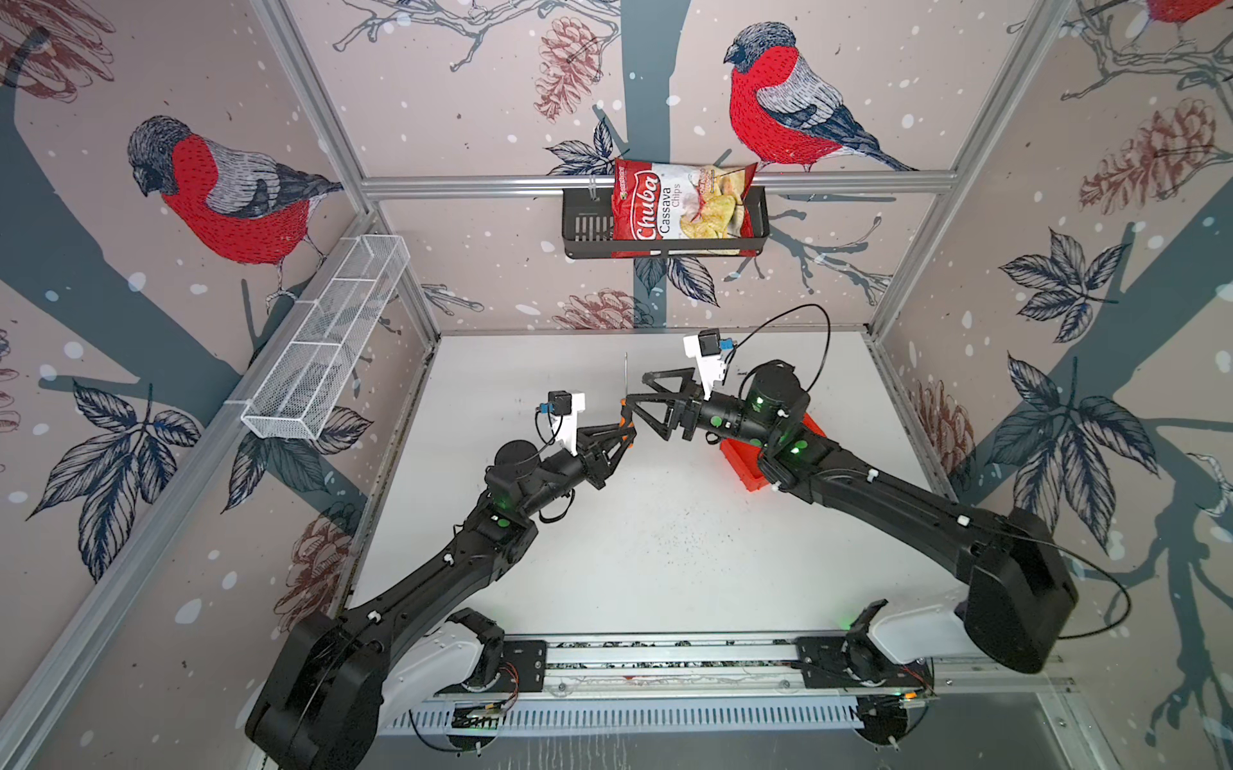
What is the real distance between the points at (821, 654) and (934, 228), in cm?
88.0
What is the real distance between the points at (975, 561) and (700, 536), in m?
0.514
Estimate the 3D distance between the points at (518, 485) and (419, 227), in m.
0.731
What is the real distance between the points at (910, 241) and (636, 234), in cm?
65.6
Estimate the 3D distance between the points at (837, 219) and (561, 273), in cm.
64.6
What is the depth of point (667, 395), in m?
0.614
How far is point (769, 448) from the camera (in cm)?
59.3
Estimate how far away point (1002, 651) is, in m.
0.442
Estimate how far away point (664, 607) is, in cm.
81.0
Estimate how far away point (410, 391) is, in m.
1.180
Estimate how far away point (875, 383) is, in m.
1.137
